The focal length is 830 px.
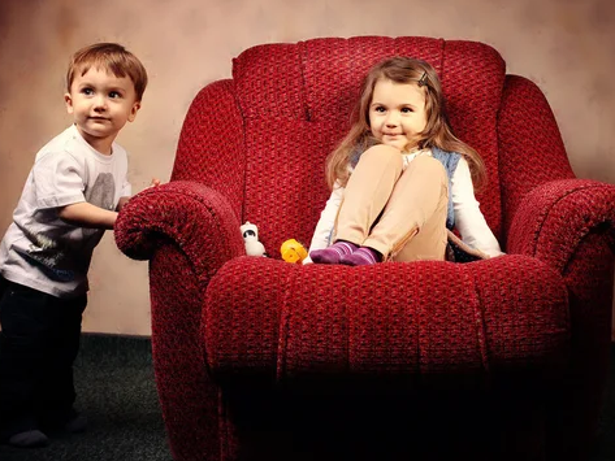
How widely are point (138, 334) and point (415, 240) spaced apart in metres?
1.33

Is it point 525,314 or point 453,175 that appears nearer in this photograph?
point 525,314

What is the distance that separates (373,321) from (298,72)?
3.41ft

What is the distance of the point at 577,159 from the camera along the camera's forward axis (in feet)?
9.43

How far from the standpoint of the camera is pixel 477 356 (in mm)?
1556

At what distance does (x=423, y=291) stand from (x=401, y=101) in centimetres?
77

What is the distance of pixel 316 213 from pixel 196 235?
2.22 ft

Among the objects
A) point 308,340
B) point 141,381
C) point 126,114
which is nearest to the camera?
point 308,340

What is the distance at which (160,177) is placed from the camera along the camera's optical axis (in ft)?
9.57

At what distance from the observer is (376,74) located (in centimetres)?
224

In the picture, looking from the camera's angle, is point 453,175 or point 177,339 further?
point 453,175

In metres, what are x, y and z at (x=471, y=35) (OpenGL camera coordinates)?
(0.56, 0.67, -2.83)

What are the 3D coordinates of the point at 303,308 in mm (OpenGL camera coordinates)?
(-7, -147, -1572)

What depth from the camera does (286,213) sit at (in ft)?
7.50

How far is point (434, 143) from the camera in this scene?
2252mm

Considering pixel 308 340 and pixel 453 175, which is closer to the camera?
pixel 308 340

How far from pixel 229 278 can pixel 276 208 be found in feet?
2.30

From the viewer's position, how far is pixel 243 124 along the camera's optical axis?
92.9 inches

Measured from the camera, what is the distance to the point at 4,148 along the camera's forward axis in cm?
294

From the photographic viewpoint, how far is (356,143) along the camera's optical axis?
2275 millimetres

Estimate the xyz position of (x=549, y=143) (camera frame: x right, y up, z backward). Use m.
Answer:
(0.66, 0.24, -2.28)

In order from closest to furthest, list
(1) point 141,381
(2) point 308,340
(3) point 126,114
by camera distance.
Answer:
(2) point 308,340 → (3) point 126,114 → (1) point 141,381

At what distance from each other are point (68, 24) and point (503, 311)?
200 cm
